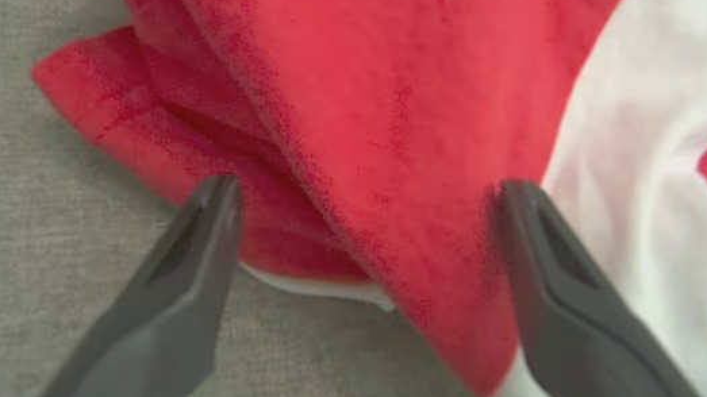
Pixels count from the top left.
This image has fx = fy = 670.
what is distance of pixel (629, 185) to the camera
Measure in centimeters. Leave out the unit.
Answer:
11.0
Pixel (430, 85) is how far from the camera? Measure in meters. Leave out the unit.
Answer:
0.102
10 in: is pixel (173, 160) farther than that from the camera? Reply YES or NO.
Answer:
NO
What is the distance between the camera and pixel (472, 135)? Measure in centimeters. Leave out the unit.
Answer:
10.2
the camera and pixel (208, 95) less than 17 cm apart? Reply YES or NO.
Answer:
YES
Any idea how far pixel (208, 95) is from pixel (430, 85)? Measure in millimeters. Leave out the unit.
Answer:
41
